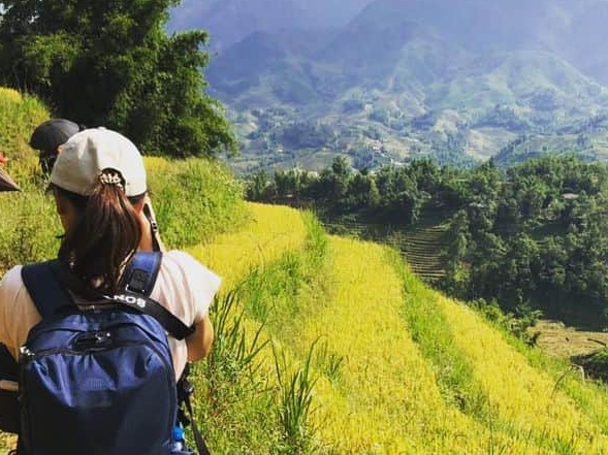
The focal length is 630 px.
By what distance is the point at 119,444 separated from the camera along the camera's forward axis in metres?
1.42

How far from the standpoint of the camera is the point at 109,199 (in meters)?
1.60

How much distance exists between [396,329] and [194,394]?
604 centimetres

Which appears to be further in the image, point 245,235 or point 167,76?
point 167,76

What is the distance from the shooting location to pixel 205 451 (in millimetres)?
1982

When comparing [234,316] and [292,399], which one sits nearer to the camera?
[292,399]

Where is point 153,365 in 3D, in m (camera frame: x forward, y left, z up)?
(1.47, 0.35, -0.32)

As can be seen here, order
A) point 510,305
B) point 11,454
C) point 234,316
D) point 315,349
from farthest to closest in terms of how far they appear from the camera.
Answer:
point 510,305 > point 315,349 > point 234,316 > point 11,454

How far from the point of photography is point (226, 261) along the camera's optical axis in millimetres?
9636

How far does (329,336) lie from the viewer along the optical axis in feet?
28.9

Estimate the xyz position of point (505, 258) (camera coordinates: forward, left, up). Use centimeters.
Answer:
(7047, -2329, -364)

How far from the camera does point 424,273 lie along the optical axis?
7124 centimetres

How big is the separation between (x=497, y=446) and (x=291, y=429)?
221 centimetres

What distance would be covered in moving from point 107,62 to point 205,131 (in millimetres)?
4969

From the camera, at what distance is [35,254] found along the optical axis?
23.0 feet

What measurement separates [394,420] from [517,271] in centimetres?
6701

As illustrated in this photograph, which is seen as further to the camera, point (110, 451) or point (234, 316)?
point (234, 316)

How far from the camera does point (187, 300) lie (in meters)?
1.78

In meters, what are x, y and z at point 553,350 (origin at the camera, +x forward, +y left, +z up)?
(52.20, -21.83, -10.74)

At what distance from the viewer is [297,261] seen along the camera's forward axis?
1151cm

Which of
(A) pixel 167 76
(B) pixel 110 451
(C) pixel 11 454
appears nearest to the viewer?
(B) pixel 110 451

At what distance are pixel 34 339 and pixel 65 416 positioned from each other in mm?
208

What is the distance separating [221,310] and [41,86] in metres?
15.6
